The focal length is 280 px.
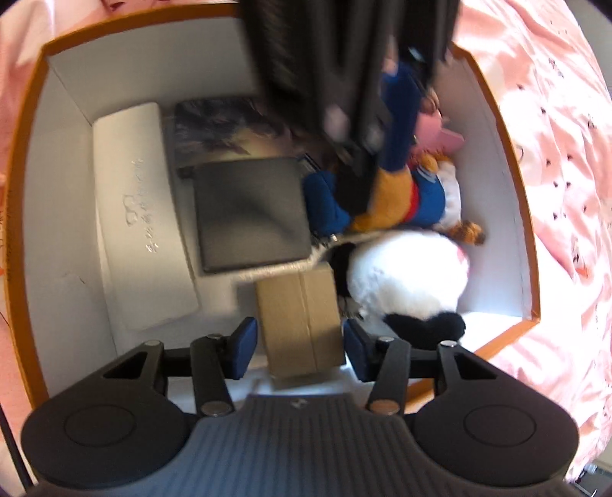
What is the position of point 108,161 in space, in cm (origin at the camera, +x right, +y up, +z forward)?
(-13.8, 6.8, 16.3)

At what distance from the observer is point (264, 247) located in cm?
19.1

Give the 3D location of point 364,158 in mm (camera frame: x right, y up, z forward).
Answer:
(20, 31, 86)

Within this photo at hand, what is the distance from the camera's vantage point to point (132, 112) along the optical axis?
0.536 feet

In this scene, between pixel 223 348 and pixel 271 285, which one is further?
pixel 271 285

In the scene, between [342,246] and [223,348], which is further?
[342,246]

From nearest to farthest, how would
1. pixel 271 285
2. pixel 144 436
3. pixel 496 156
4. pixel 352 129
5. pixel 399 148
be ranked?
pixel 144 436
pixel 352 129
pixel 399 148
pixel 271 285
pixel 496 156

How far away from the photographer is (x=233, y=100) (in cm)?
19.5

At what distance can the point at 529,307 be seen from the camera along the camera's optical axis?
0.162m

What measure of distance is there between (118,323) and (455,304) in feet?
0.781

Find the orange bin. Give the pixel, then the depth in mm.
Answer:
(57, 229), 112 mm

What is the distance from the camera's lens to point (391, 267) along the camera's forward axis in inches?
7.08

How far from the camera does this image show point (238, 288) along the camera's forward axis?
20.7cm

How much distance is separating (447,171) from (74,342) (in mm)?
284

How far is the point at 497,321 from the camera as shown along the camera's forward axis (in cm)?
17.9

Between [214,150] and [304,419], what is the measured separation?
19.1 cm

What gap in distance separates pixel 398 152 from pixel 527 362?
0.894 feet

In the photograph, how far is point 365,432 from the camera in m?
0.045
